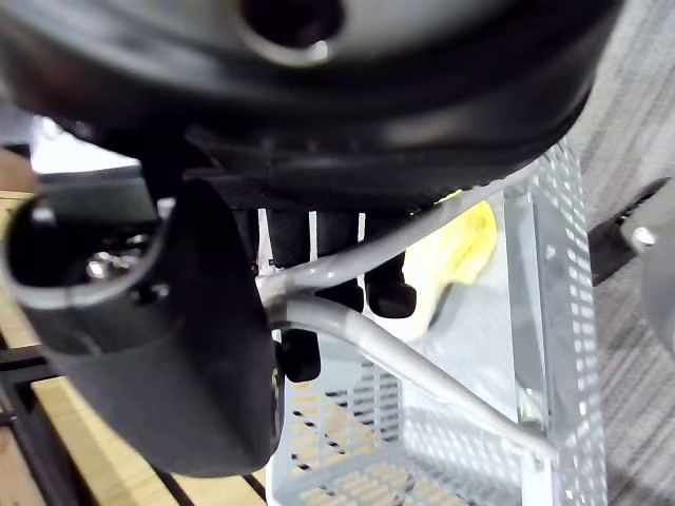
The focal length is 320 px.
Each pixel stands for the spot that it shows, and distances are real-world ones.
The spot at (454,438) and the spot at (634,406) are 446 mm apart.
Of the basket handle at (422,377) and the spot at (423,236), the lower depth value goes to the spot at (423,236).
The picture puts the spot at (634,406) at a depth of 554 mm.
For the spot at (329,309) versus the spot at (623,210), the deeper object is the spot at (623,210).
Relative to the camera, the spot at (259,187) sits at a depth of 64 mm.
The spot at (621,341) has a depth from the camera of 560 mm.
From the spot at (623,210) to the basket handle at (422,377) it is 644 mm.
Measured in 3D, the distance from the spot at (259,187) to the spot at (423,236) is 53 mm.
